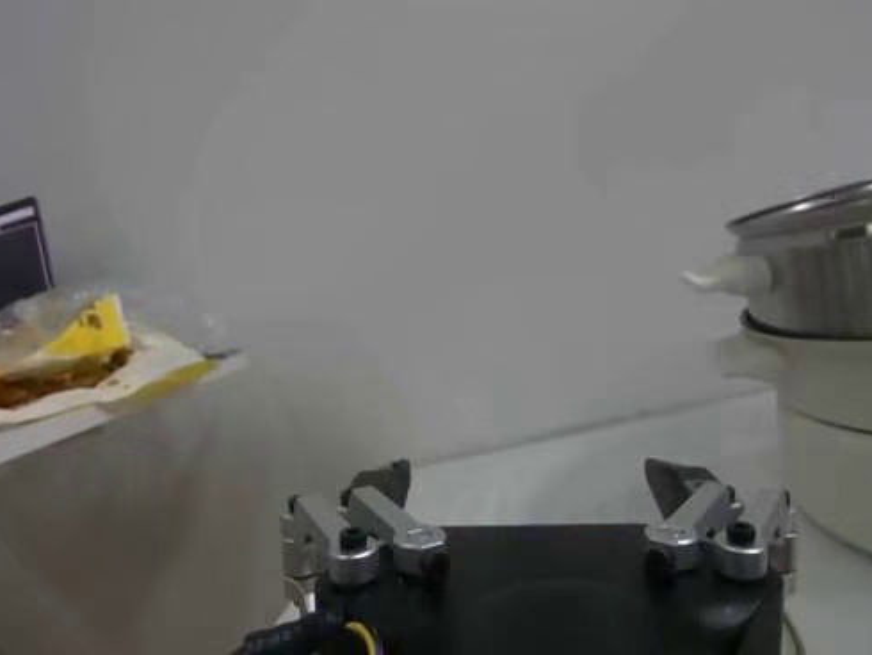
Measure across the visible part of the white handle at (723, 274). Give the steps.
Physical size: about 5.6 cm
Opposite edges: (682, 274), (771, 274)
Apparent size = 771 - 682 = 89 px
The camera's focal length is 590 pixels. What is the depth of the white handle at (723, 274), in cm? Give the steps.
Distance from the camera = focal length * physical size / apparent size = 590 * 5.6 / 89 = 37.1 cm
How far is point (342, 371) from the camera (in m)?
0.776
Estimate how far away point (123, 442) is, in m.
0.841
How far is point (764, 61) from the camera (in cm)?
64.7
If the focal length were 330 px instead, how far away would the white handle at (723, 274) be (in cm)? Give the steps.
Distance from the camera = focal length * physical size / apparent size = 330 * 5.6 / 89 = 20.8 cm
